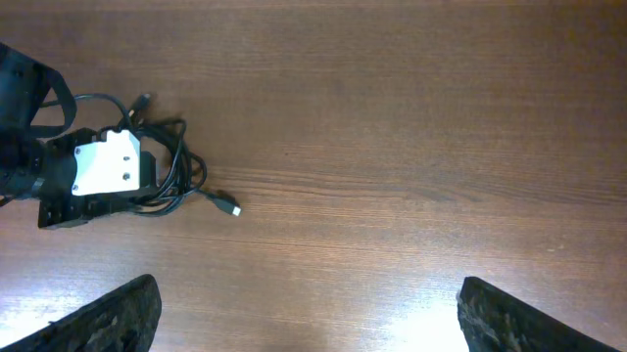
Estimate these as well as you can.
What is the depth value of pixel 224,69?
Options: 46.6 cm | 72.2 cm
46.6 cm

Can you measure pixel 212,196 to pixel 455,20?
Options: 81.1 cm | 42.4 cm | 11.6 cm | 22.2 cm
42.4 cm

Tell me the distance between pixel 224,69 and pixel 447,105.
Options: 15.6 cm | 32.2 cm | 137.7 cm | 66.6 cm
32.2 cm

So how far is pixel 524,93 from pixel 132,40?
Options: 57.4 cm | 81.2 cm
57.4 cm

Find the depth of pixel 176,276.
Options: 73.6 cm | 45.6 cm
45.6 cm

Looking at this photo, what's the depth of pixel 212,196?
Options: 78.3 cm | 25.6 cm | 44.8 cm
44.8 cm

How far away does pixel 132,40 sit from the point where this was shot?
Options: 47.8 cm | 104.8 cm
47.8 cm

